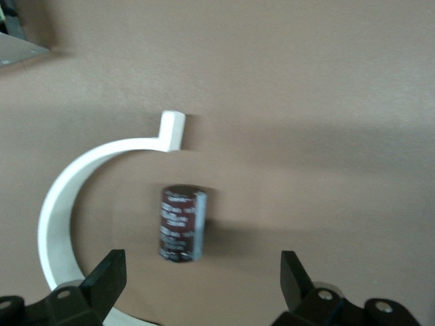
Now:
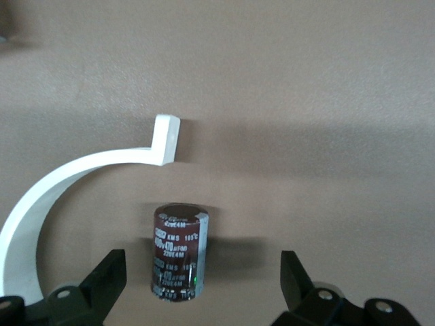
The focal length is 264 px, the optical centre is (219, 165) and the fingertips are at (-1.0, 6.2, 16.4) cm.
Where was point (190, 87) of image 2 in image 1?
[193, 88]
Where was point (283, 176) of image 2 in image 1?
[276, 166]
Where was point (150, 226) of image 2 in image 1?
[159, 202]
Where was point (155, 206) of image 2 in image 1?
[164, 186]
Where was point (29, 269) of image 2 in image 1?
[65, 235]
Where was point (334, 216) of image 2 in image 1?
[327, 207]
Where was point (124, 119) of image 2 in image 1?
[140, 114]
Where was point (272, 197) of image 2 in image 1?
[266, 183]
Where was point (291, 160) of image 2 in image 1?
[283, 153]
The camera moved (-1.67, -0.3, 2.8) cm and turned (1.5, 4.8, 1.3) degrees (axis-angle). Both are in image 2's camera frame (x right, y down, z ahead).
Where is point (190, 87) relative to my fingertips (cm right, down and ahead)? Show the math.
Same point in image 1: (193, 88)
Lens distortion: small
Corrected for the turn = (193, 88) rotated by (-1.5, -4.8, -1.3) degrees = (169, 95)
Parallax in x = 169 − 190 = -21 px
Pixels from centre = 169 − 219 = -50 px
Depth = (focal length × move right − pixels from centre × move ahead) / parallax = (264 × (-1.67) − (-50) × 2.8) / (-21) = (-440.88 − (-140)) / (-21) = -300.88 / (-21) = 14.3 cm
Right of the camera = (x − centre x) × depth / focal length = (190 − 219) × 14.3 / 264 = -1.6 cm
Down from the camera = (y − centre y) × depth / focal length = (87 − 165) × 14.3 / 264 = -4.2 cm
From the fingertips = (right, down, depth) − fingertips = (-1.6, -4.2, 14.3) − (-1.0, 6.2, 16.4) = (-0.6, -10.4, -2.1) cm
If I closed now, would that point be between the fingertips? no
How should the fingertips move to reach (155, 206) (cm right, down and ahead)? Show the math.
Same point in image 1: (164, 186)
Lens distortion: small
Corrected for the turn = (164, 186) rotated by (-1.5, -4.8, -1.3) degrees = (141, 195)
Parallax in x = 141 − 155 = -14 px
Pixels from centre = 141 − 219 = -78 px
Depth = (focal length × move right − pixels from centre × move ahead) / parallax = (264 × (-1.67) − (-78) × 2.8) / (-14) = (-440.88 − (-218.4)) / (-14) = -222.48 / (-14) = 15.9 cm
Right of the camera = (x − centre x) × depth / focal length = (155 − 219) × 15.9 / 264 = -3.9 cm
Down from the camera = (y − centre y) × depth / focal length = (206 − 165) × 15.9 / 264 = 2.5 cm
From the fingertips = (right, down, depth) − fingertips = (-3.9, 2.5, 15.9) − (-1.0, 6.2, 16.4) = (-2.9, -3.7, -0.5) cm
If I closed now, would that point be between the fingertips? no
